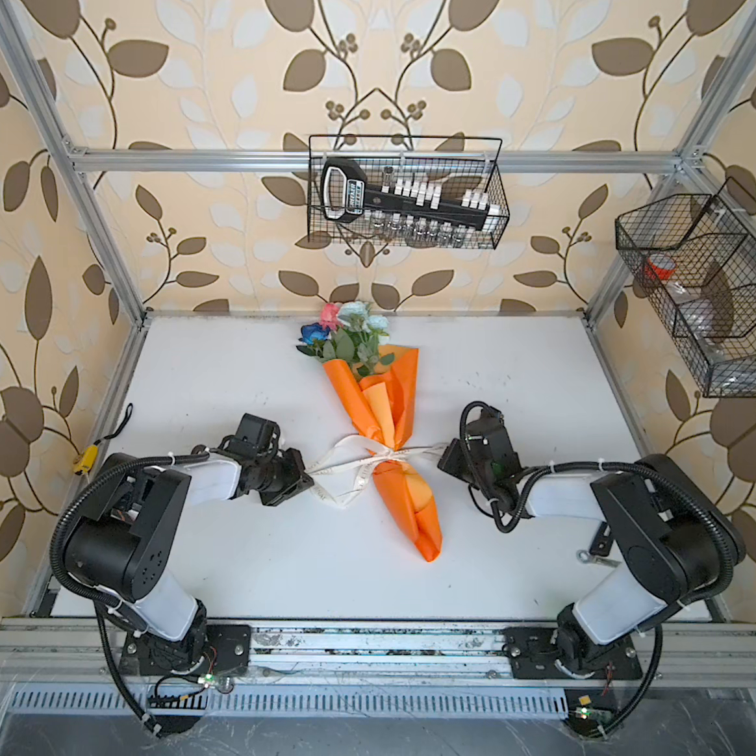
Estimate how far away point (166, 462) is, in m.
0.545
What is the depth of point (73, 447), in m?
1.000
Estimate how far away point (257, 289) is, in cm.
121.1
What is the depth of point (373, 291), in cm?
122.0
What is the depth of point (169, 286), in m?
1.208
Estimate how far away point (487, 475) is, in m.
0.748
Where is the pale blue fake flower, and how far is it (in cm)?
(362, 331), 116.1 cm
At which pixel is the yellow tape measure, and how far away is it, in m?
(88, 459), 0.982 m
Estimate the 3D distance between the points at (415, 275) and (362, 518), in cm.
59.8
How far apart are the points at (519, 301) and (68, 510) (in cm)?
111.5
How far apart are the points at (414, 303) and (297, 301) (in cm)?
30.5
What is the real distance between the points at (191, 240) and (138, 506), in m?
0.736
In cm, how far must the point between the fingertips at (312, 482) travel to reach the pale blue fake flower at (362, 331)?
39.8
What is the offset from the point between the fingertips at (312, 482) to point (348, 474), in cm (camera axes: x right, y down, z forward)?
7.1, -1.7, -0.5
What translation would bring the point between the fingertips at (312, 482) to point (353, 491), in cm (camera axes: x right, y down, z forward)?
8.1, 1.6, -0.8
